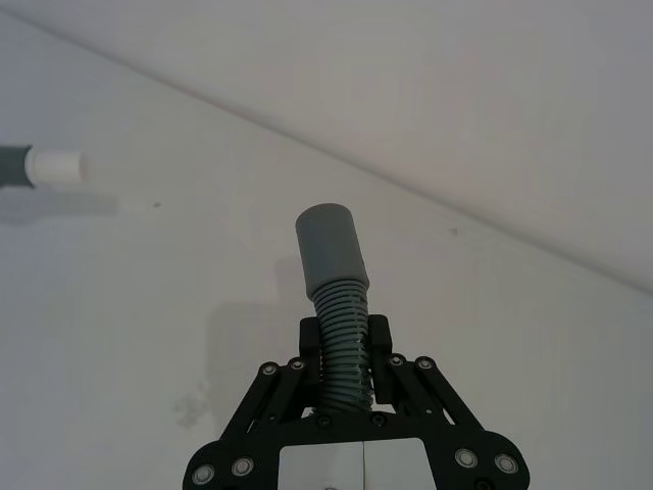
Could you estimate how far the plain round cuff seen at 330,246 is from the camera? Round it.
Roughly 17 centimeters from the viewpoint.
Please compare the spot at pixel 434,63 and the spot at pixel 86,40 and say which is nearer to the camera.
Looks like the spot at pixel 434,63.
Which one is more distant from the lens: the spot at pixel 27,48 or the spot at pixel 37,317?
the spot at pixel 27,48
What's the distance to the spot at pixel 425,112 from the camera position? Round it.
About 36 centimeters from the camera.
